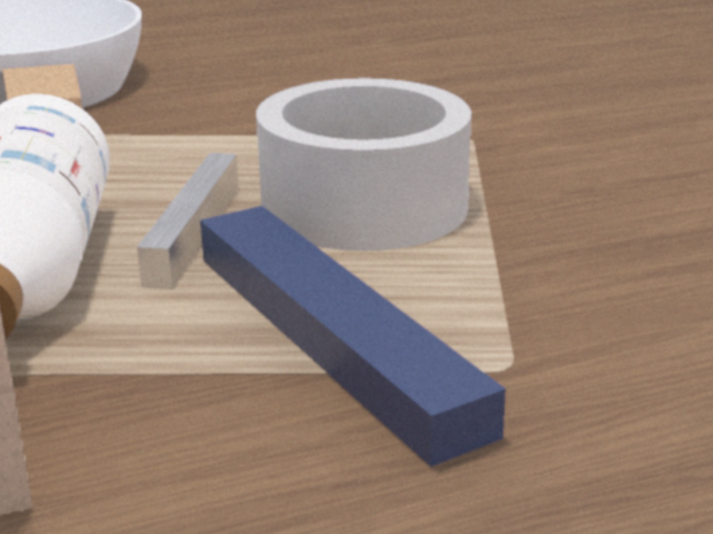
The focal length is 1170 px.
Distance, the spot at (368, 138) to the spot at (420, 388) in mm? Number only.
233

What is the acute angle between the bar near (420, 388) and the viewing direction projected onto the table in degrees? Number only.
30

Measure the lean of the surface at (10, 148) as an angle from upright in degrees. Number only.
86

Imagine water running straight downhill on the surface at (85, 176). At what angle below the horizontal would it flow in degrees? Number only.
68

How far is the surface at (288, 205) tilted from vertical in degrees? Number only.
0

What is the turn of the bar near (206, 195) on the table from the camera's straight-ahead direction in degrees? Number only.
10

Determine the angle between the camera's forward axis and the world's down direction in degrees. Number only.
63

